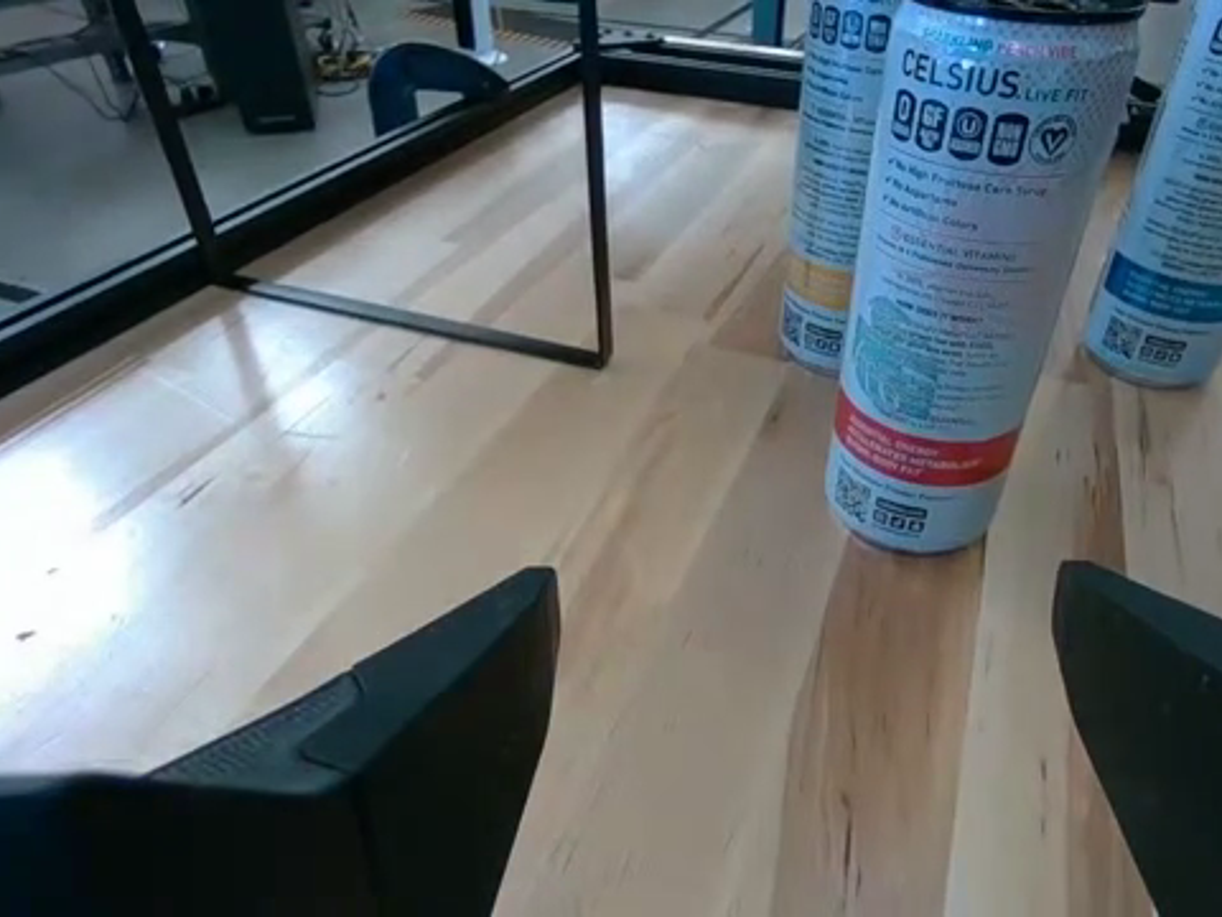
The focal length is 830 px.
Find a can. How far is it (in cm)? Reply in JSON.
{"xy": [1009, 67], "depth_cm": 17.3}
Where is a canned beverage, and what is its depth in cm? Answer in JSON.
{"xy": [828, 52], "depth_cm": 28.0}
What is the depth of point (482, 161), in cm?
52.7
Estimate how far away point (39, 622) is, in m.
0.230
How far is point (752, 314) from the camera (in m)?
0.385
